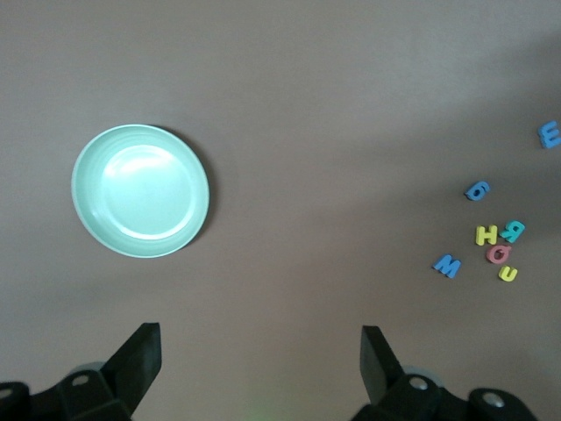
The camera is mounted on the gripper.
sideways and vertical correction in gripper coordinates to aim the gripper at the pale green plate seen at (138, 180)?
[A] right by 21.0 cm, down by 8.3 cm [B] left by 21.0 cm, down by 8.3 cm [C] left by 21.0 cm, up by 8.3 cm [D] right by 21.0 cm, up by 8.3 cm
[C] left by 21.0 cm, up by 8.3 cm
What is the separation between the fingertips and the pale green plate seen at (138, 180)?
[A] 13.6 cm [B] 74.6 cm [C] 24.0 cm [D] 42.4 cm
[D] 42.4 cm
